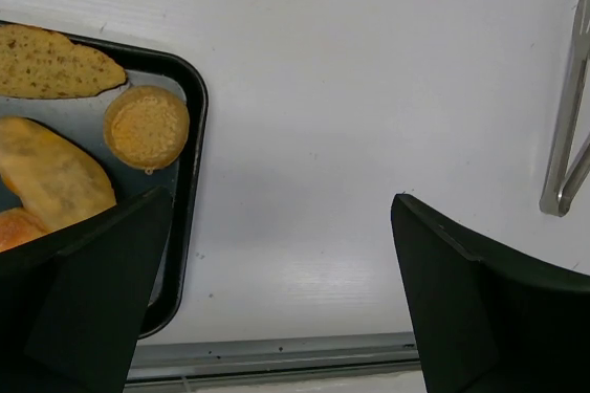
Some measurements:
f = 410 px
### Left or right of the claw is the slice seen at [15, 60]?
Left, that's it.

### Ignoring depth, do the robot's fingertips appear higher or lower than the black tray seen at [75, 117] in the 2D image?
The robot's fingertips are lower in the 2D image.

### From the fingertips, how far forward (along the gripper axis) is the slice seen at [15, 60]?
0.149m in the pointing direction.

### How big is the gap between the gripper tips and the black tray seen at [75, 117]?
The fingertips are 0.254m from the black tray.

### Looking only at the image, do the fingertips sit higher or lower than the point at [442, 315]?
The fingertips are higher in the image.

